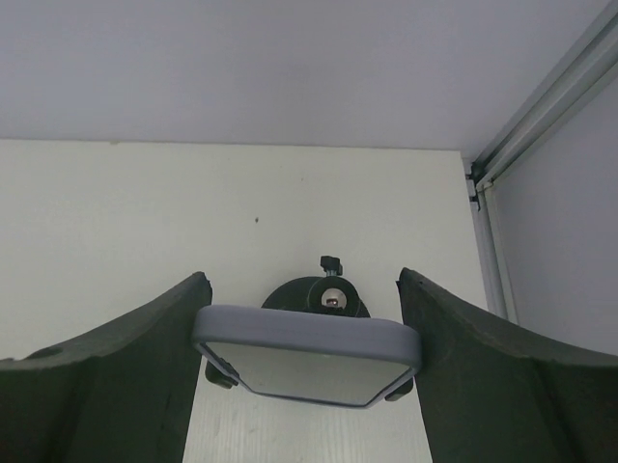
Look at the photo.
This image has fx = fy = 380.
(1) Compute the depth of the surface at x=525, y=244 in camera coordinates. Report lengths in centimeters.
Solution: Close to 42.0 cm.
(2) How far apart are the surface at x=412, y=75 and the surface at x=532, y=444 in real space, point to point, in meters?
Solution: It's about 0.331 m.
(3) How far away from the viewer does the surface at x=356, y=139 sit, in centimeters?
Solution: Depth: 43.0 cm.
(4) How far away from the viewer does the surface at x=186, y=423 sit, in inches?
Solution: It's about 4.6 in away.
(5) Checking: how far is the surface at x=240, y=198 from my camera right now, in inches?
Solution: That's 16.1 in.
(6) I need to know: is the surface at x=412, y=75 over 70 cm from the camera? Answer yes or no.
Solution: no
